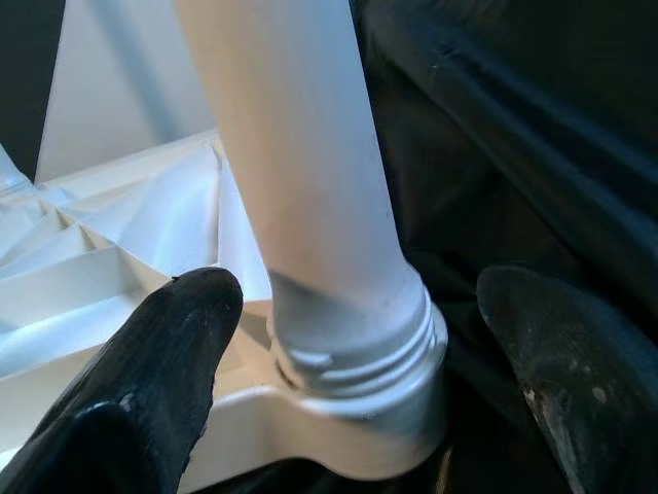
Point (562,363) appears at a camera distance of 0.07m.
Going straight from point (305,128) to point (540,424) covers 0.07m.
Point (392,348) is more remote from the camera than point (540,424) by 0.02m.
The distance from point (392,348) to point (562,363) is 0.04m.
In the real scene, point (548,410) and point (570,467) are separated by 0.01m, point to point.
